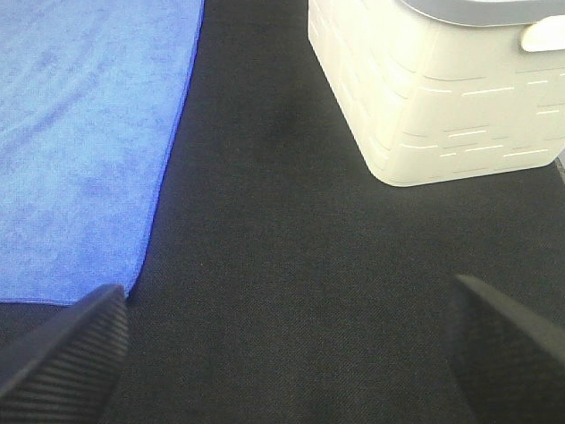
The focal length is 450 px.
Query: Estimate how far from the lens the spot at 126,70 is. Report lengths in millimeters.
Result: around 536 millimeters
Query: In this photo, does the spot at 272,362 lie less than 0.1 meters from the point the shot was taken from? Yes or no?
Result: no
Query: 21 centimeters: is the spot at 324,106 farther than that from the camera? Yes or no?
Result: yes
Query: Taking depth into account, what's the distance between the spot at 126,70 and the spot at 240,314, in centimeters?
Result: around 34.5 centimeters
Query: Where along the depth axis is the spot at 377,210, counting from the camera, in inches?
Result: around 16.5 inches
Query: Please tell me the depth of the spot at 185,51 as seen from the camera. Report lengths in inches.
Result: around 22.1 inches
